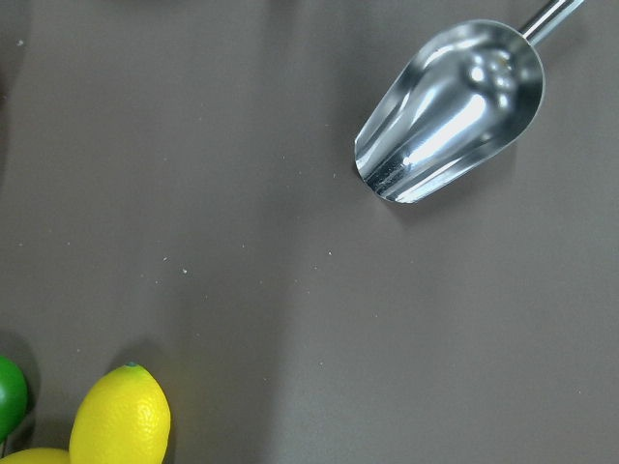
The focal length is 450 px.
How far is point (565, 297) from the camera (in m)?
0.347
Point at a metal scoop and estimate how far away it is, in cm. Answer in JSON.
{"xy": [467, 94], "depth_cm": 33.8}
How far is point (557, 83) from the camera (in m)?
0.359
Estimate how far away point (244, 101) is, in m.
0.372
